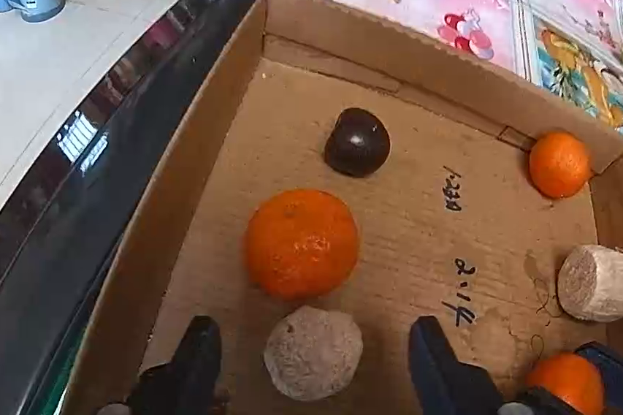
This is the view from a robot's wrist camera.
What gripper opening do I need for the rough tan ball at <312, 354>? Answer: 2.7 centimeters
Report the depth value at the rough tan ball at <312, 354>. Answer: 11.6 centimeters
